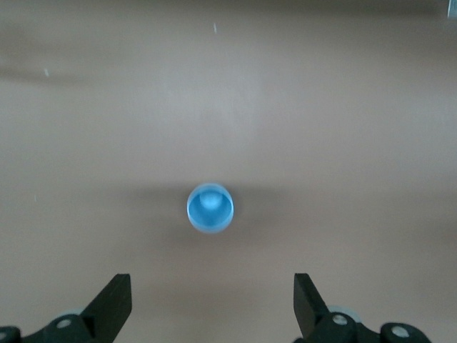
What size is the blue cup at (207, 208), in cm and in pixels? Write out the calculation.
Real size ~ 8.5 cm
Edge pixels: (187, 208), (233, 208)
Size in the image = 233 - 187 = 46 px
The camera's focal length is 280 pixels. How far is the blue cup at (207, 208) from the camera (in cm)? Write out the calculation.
Depth = focal length * real size / size in the image = 280 * 8.5 / 46 = 51.7 cm
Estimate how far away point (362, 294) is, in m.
0.63
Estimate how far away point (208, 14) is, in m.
0.51
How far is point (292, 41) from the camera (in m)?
0.53
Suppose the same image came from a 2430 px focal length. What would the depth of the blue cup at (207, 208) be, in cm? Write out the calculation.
Depth = focal length * real size / size in the image = 2430 * 8.5 / 46 = 449.0 cm
